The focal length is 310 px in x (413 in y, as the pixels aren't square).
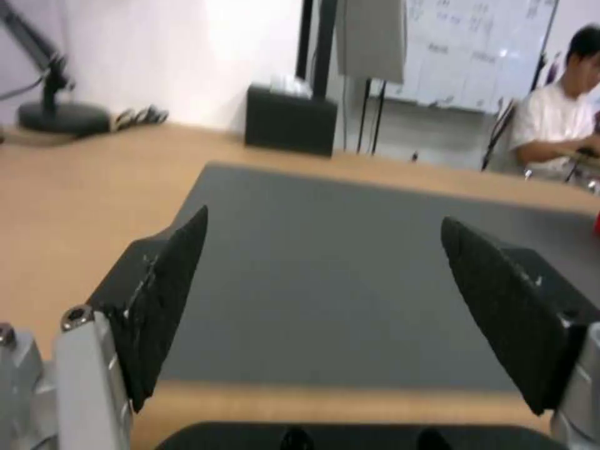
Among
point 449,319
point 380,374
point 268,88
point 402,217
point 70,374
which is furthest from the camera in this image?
point 268,88

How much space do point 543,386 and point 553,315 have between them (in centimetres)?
1.5

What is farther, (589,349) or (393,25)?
(393,25)

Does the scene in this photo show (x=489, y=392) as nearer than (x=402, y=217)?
Yes

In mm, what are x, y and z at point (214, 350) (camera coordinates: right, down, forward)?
(-59, 65, 214)

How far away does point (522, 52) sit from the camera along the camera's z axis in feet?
8.88

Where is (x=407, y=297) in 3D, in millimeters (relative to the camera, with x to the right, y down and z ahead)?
(108, 53, 300)

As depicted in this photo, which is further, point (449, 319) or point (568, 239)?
point (568, 239)

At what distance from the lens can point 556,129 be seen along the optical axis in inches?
72.61

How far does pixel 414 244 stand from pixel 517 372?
0.33 metres

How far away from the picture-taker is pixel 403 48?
65.38 inches

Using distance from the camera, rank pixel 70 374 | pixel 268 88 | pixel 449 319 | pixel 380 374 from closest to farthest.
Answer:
pixel 70 374
pixel 380 374
pixel 449 319
pixel 268 88

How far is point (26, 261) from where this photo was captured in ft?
0.85

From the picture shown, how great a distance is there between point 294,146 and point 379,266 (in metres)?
0.41

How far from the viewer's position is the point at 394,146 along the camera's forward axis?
3.09 meters

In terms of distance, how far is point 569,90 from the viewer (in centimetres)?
184.8

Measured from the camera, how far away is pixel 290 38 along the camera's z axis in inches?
29.53

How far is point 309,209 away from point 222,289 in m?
0.21

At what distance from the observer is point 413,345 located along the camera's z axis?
0.809ft

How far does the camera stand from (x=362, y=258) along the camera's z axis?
35.2 cm

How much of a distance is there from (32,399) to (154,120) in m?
0.75

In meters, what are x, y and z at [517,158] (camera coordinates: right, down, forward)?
(1.366, -0.318, 1.880)

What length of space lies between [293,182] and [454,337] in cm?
33.3
